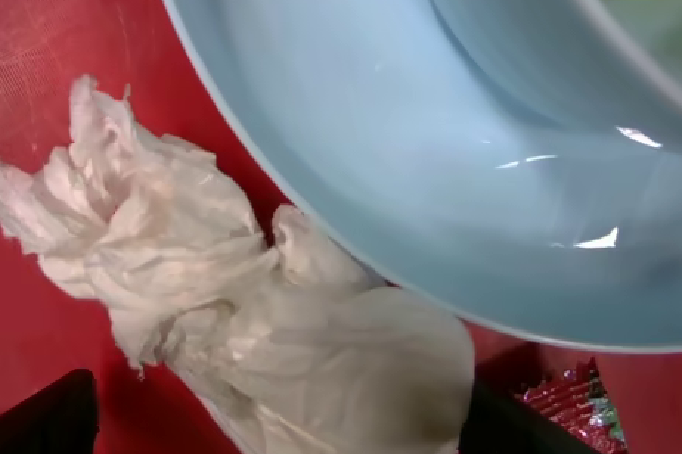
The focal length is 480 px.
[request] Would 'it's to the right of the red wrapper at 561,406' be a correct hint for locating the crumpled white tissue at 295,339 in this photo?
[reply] No
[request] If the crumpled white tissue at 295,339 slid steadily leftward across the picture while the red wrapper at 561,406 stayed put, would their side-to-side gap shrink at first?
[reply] No
